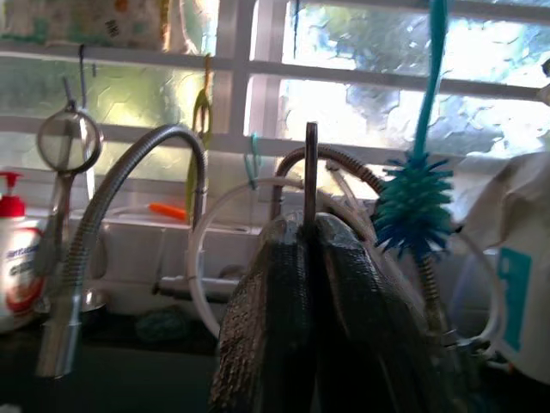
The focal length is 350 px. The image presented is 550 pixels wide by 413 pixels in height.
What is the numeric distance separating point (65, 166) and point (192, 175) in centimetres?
16.0

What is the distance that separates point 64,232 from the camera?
16.97 inches

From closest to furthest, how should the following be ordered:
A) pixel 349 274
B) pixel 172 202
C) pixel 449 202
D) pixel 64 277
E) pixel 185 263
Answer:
pixel 349 274
pixel 64 277
pixel 449 202
pixel 185 263
pixel 172 202

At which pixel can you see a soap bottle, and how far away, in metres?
[16, 257], 0.395 metres

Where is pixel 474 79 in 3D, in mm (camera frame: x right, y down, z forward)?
(272, -176, 475)

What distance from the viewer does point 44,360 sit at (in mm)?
221

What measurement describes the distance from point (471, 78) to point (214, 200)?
390 mm

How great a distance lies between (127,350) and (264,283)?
0.407 meters

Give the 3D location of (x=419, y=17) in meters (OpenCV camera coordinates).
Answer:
(0.188, -0.251, 0.456)

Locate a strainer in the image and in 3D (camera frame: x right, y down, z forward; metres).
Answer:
[68, 137], at (-0.267, -0.087, 0.432)

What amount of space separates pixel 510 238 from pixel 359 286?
390mm

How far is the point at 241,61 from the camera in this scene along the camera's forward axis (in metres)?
0.454

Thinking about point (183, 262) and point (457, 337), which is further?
point (183, 262)

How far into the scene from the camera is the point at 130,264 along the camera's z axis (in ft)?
1.437

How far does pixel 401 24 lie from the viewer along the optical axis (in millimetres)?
463

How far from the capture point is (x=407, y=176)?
280 millimetres

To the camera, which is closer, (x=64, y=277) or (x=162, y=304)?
(x=64, y=277)

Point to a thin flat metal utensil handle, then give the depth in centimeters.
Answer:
[310,167], 9.8 centimeters

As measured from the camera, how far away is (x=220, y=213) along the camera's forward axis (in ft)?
1.485

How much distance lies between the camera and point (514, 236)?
0.367m
